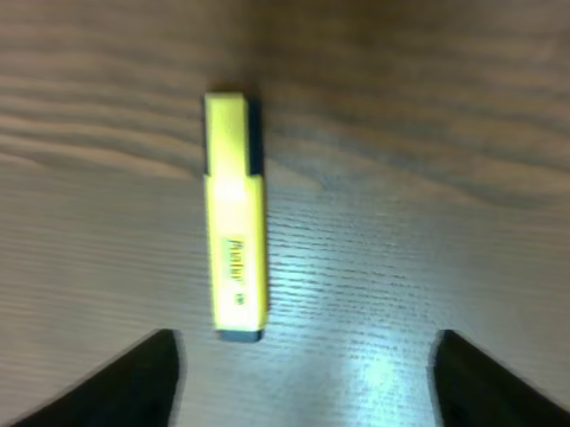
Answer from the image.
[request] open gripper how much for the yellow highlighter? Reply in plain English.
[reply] The real-world width of the yellow highlighter is close to 2.5 centimetres.
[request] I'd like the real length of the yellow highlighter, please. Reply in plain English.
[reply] The actual length of the yellow highlighter is close to 11.7 centimetres.
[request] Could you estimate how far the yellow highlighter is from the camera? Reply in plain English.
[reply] The camera sees the yellow highlighter at a depth of 16.0 centimetres.
